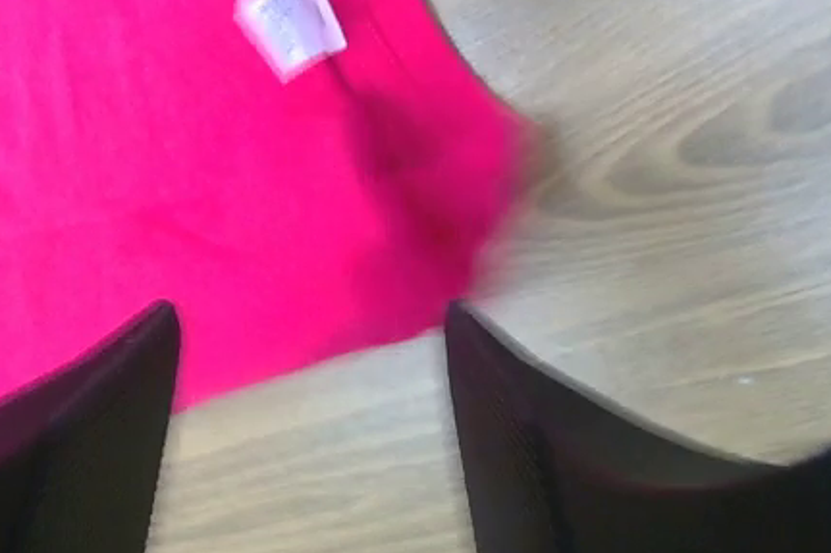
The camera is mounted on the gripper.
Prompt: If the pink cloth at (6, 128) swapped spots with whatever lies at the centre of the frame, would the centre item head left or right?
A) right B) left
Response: B)

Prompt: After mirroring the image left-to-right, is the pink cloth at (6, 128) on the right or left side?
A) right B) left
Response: A)

